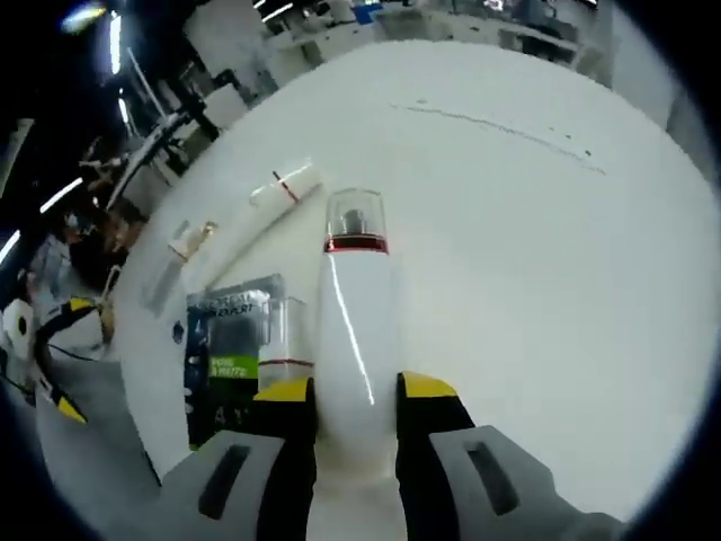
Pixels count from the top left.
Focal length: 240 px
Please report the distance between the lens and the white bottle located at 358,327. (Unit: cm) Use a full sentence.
In camera coordinates, the white bottle located at 358,327 has a depth of 11.0 centimetres.
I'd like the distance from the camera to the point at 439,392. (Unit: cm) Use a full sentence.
The z-distance from the camera to the point at 439,392 is 8.4 centimetres.
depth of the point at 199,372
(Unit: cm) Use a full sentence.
The point at 199,372 lies at roughly 16.3 centimetres from the camera.
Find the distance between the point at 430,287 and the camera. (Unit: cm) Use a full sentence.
From the lens, the point at 430,287 is about 14.6 centimetres away.
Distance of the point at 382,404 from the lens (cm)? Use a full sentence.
As far as I can tell, the point at 382,404 is 9.1 centimetres from the camera.
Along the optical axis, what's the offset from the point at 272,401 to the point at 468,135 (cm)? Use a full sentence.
Relative to the point at 272,401, the point at 468,135 is further back by 12.4 centimetres.
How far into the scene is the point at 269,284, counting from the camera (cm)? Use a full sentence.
As far as I can tell, the point at 269,284 is 18.3 centimetres from the camera.
